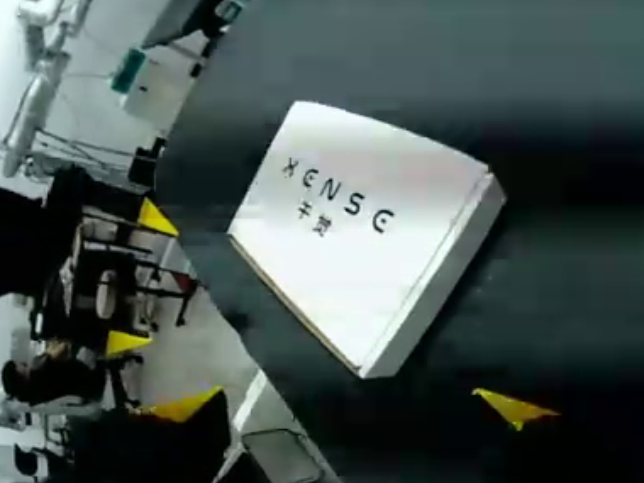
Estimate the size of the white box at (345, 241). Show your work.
Real span ≈ 15.1 cm
Edge pixels: (300, 318), (411, 132)
Span in pixels = √((411 - 300)² + (318 - 132)²) = 217 px
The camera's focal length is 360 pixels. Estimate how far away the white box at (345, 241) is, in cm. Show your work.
Depth = focal length × real span / span in pixels = 360 × 15.1 / 217 = 25.1 cm
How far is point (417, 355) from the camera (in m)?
0.234
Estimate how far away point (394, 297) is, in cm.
20.7
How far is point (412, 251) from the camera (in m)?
0.205
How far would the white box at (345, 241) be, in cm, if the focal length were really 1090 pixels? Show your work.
Depth = focal length × real span / span in pixels = 1090 × 15.1 / 217 = 75.8 cm
